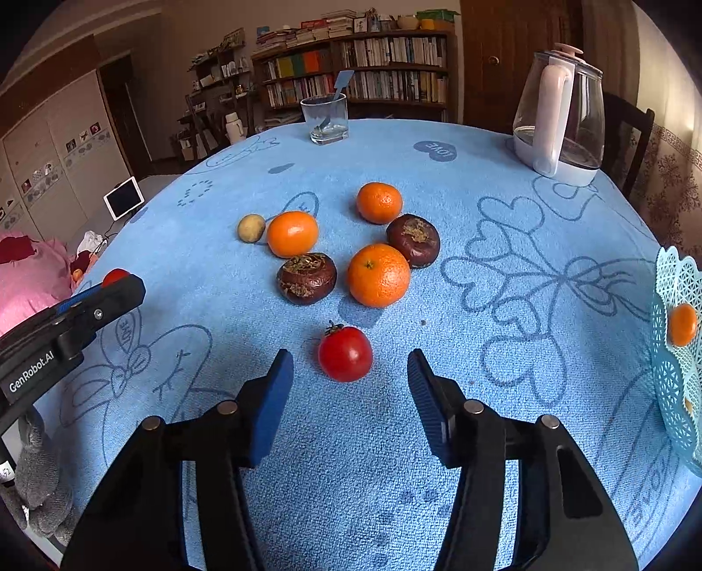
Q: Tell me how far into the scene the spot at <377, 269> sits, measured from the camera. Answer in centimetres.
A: 15.5 centimetres
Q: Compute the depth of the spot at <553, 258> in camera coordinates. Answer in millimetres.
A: 177 millimetres
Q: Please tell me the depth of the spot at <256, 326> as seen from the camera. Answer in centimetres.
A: 17.4 centimetres
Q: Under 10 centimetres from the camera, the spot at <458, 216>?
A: No
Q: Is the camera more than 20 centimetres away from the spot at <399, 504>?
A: No
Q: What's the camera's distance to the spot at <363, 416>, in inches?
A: 5.1 inches
